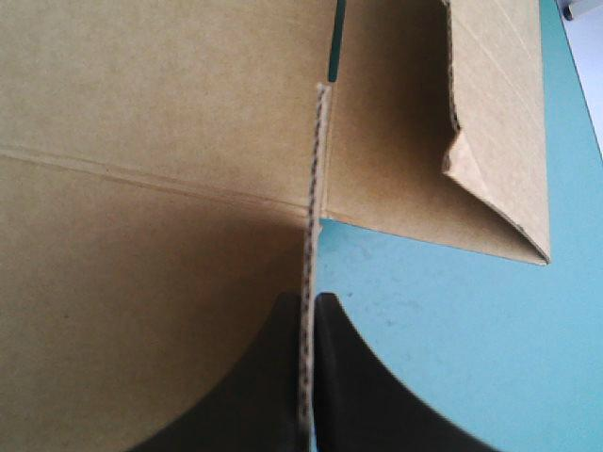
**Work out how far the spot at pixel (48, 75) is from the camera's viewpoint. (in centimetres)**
20.6 centimetres.

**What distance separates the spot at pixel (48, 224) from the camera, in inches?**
That's 7.9 inches.

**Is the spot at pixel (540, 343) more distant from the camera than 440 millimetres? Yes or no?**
No.

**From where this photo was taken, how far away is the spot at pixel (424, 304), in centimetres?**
Its depth is about 29.4 centimetres.

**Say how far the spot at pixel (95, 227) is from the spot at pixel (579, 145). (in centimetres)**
Around 35.0 centimetres, point to point.

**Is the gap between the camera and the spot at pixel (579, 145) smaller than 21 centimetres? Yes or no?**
No.

